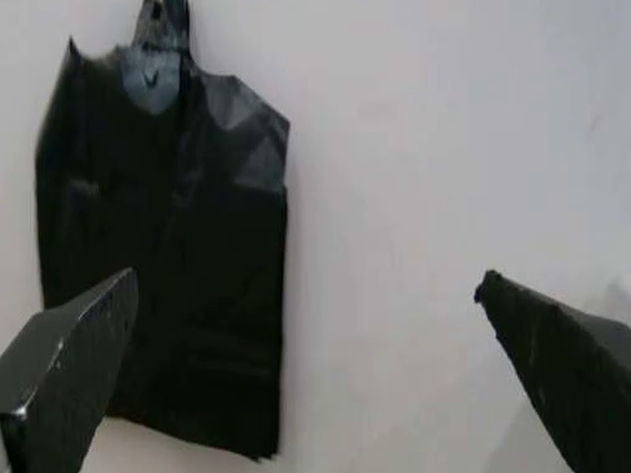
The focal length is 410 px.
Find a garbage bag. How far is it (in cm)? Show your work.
Location: (161, 152)
Endpoints: (37, 215), (285, 221)
Size in the image = √((285 − 37)² + (221 − 215)²) = 248 px
Real size ≈ 29.6 cm
Depth = focal length × real size ÷ size in the image = 410 × 29.6 ÷ 248 = 48.9 cm
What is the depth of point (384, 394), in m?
0.52
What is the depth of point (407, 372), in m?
0.50
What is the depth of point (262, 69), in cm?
45.5
